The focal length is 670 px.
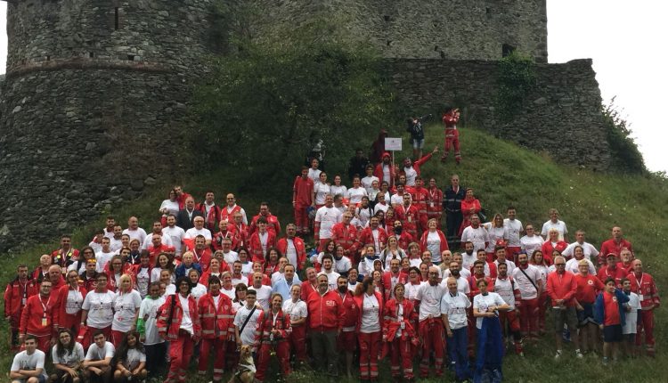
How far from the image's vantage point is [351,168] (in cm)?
1661

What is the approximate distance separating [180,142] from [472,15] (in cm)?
1346

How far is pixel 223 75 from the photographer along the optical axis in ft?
60.4

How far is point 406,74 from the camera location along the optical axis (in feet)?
69.1

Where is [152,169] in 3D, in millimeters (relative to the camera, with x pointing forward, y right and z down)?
(18750, -5086, -612)

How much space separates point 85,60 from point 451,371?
1375cm

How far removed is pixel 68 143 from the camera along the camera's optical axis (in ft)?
60.5

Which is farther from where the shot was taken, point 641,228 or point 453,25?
point 453,25

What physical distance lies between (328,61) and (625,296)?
9.10m

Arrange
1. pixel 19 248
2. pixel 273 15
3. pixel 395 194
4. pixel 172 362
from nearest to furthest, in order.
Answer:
pixel 172 362
pixel 395 194
pixel 19 248
pixel 273 15

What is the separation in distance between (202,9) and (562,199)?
1173 cm

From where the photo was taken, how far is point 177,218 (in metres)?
13.7

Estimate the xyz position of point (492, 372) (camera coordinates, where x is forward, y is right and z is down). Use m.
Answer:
(10.12, 2.39, 2.74)

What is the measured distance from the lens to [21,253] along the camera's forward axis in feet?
57.6

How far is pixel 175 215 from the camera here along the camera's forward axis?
13.8 metres

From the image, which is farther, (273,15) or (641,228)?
(273,15)

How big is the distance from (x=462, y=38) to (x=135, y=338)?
19.6 m

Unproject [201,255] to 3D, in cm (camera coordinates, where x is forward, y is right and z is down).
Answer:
(1206, -239, 115)

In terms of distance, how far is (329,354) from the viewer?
1051 centimetres

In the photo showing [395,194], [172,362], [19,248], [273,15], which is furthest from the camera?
[273,15]

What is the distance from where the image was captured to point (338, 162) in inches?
661

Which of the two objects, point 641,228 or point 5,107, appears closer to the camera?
point 641,228

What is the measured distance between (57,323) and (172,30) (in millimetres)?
11054
